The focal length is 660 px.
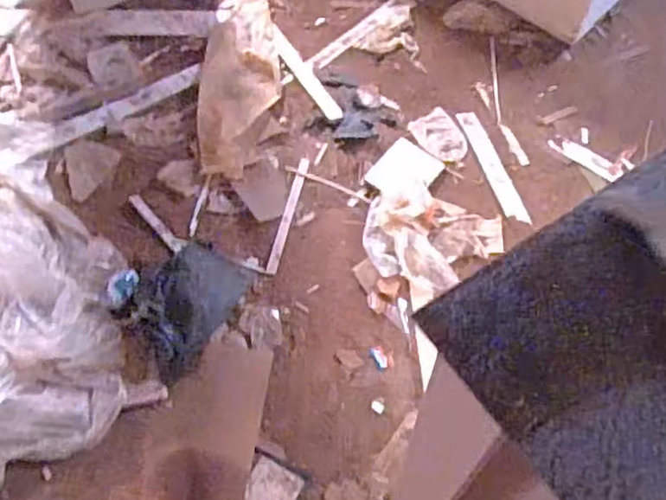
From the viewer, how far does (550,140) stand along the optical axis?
1825 millimetres

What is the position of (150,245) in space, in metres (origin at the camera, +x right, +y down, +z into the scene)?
(-0.446, -0.012, 1.615)

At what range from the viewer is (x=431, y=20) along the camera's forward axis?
6.788 ft

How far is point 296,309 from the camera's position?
154.5 cm

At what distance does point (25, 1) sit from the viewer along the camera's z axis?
81.53 inches

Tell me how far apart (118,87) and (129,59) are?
11.1 centimetres

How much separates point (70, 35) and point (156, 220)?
739 mm

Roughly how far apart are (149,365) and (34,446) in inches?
11.02

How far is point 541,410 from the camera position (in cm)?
38.0

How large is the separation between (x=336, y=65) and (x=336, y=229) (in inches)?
22.79

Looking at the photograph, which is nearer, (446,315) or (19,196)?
(446,315)

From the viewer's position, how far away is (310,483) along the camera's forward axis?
1.365 meters

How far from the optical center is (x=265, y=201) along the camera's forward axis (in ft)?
5.544

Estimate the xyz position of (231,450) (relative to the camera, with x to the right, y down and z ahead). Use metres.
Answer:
(-0.216, 0.425, 1.401)

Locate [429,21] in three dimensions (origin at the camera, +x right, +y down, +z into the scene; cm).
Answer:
(30.1, -71.5, 206.2)

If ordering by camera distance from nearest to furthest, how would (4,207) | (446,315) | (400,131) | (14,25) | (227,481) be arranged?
(446,315) → (227,481) → (4,207) → (400,131) → (14,25)

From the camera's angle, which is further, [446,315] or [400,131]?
[400,131]

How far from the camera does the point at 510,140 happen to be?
1.838 m

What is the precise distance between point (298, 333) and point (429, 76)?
0.921 m

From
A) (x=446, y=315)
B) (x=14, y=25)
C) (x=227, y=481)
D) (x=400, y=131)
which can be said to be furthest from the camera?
(x=14, y=25)

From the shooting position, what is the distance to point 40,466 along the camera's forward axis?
1378 mm

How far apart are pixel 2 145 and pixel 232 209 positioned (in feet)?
2.124

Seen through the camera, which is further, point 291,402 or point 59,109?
point 59,109
